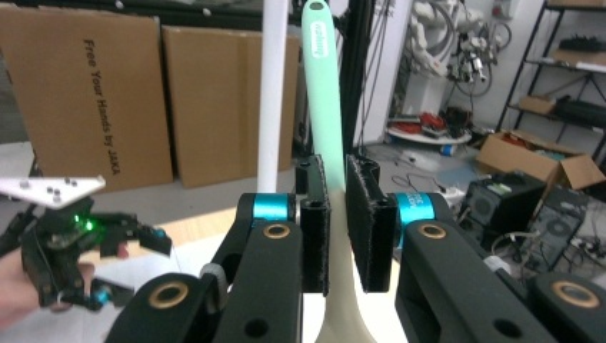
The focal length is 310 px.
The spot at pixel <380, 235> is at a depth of 72 mm.
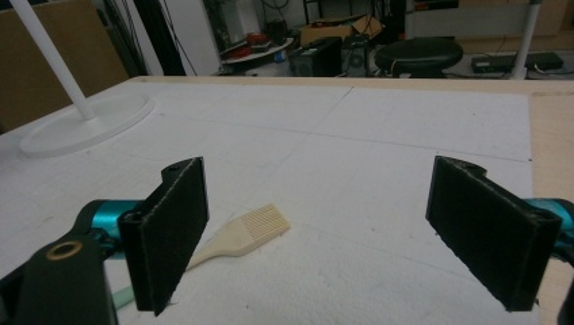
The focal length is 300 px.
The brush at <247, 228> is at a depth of 220 mm.
